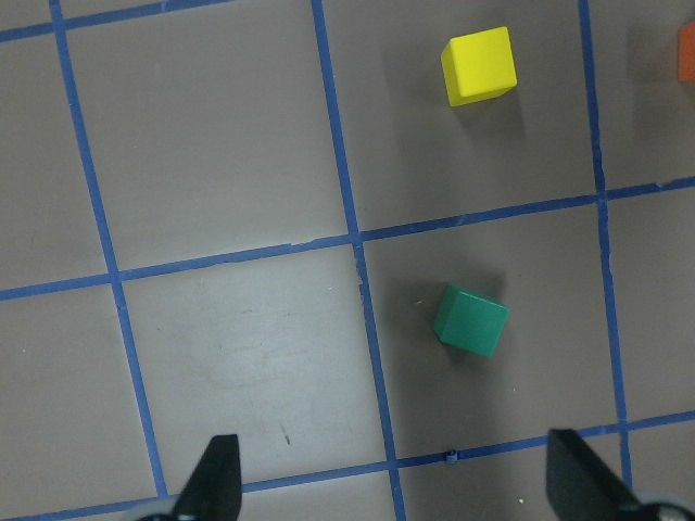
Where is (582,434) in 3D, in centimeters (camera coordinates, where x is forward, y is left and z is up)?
(51.6, -23.8, -17.7)

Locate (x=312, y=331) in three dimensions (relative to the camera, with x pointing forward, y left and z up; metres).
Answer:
(0.499, 0.038, -0.069)

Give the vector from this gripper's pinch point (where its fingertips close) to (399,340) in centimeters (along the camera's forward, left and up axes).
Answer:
(34.1, -3.6, -2.0)

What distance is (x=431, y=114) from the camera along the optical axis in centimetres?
47.4

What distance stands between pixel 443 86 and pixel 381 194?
11.6 centimetres

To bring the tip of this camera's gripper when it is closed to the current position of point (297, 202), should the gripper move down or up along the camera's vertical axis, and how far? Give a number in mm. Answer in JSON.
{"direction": "up", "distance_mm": 115}

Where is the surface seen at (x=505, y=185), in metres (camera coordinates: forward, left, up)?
(0.483, -0.149, 0.074)

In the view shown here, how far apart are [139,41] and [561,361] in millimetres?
509

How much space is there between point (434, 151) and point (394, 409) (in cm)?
25.9

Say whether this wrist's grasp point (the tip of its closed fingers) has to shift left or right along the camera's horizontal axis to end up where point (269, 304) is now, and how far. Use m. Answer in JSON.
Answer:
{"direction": "left", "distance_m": 0.092}

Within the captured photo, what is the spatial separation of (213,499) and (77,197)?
17.47 inches

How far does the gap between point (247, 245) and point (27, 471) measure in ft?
1.08

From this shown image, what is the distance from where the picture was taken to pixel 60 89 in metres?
0.47

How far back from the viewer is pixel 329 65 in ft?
1.53

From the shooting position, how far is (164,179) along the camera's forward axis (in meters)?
0.48

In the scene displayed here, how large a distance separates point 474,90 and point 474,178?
88mm

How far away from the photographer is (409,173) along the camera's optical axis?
481 millimetres

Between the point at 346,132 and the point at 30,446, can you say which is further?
the point at 30,446

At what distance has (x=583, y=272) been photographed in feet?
1.62

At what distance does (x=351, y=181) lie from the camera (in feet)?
1.58

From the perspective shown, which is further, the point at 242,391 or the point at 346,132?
the point at 242,391

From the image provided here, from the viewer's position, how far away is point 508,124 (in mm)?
476

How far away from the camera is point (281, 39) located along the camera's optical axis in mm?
464

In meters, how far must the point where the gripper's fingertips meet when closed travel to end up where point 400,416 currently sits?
0.37

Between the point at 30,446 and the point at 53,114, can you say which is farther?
the point at 30,446
